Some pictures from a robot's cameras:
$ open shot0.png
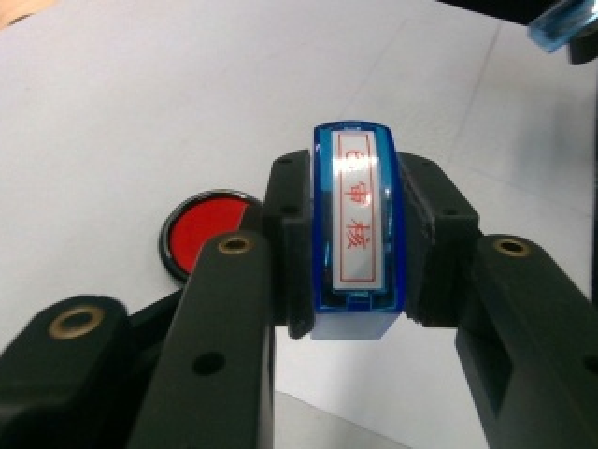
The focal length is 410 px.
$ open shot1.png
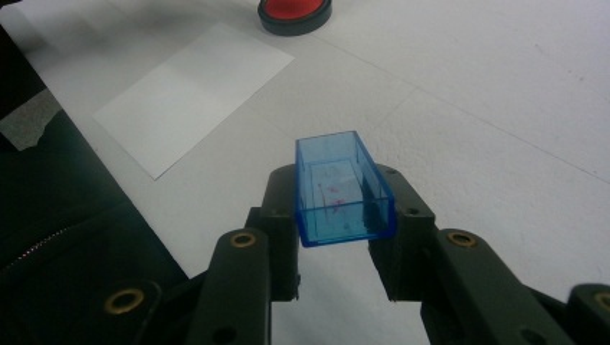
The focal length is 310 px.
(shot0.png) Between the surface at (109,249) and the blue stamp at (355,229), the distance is 0.19 m.
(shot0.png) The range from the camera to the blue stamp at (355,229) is 0.10 m.
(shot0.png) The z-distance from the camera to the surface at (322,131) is 0.11 m.
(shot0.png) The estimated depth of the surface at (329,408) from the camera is 0.20 m.
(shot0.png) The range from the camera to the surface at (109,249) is 0.24 m.
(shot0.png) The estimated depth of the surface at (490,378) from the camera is 0.07 m.
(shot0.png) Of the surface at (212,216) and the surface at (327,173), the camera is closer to the surface at (327,173).
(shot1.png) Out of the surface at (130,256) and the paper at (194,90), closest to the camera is the surface at (130,256).
